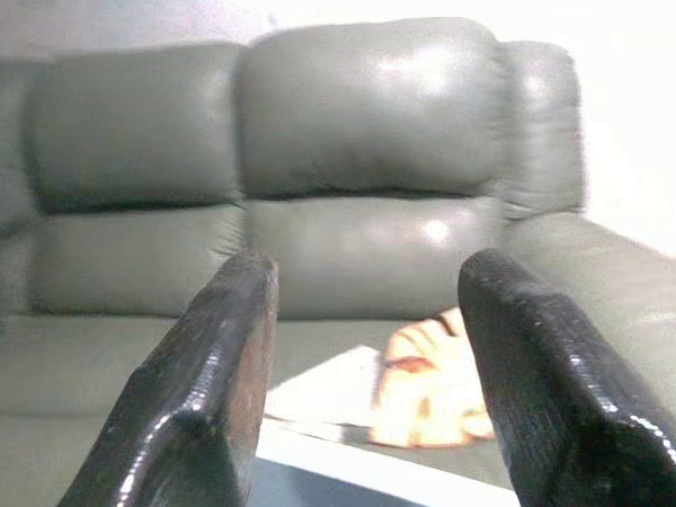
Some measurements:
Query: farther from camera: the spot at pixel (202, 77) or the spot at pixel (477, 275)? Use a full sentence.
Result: Of the spot at pixel (202, 77) and the spot at pixel (477, 275), the more distant from the viewpoint is the spot at pixel (202, 77).
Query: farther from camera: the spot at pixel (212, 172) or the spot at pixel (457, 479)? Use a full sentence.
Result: Of the spot at pixel (212, 172) and the spot at pixel (457, 479), the more distant from the viewpoint is the spot at pixel (212, 172).
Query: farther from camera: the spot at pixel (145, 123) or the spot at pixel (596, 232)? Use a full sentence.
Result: Of the spot at pixel (145, 123) and the spot at pixel (596, 232), the more distant from the viewpoint is the spot at pixel (145, 123).
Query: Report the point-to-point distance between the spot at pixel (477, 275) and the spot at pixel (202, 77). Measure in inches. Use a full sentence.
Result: The direct distance between the spot at pixel (477, 275) and the spot at pixel (202, 77) works out to 37.9 in.
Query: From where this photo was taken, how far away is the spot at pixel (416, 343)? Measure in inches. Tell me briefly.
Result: The depth of the spot at pixel (416, 343) is 28.9 in.
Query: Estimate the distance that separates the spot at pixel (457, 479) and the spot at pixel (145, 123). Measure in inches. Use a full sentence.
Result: The spot at pixel (145, 123) lies at a distance from the spot at pixel (457, 479) of about 35.0 in.
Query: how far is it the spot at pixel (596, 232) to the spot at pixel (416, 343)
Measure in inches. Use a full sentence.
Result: The spot at pixel (596, 232) and the spot at pixel (416, 343) sit about 14.9 in from each other.
